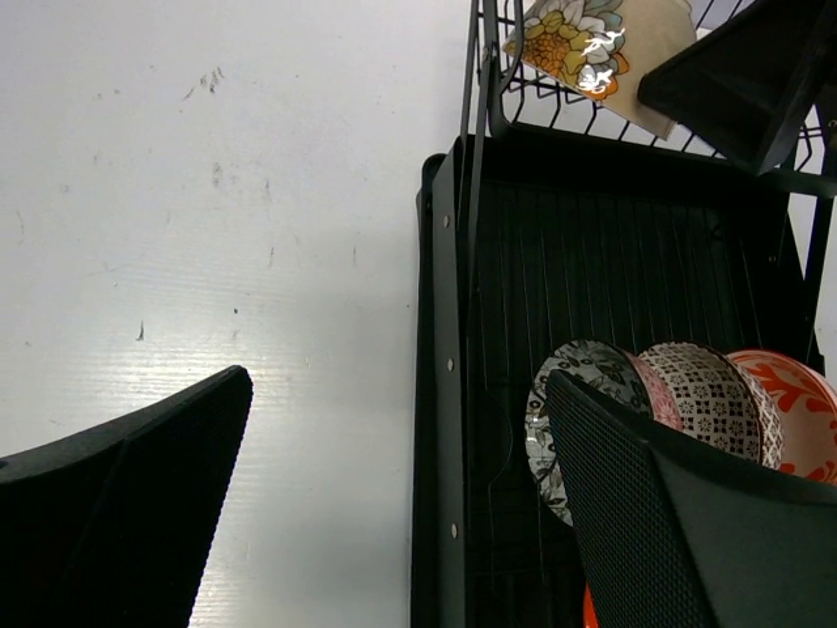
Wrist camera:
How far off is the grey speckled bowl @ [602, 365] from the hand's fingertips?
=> around 23.0 centimetres
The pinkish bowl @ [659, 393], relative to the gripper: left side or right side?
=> right
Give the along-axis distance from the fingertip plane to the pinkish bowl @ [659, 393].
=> around 6.4 centimetres
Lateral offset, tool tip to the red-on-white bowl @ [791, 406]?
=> right: 27.7 centimetres
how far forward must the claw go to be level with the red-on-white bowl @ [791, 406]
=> around 10.7 centimetres
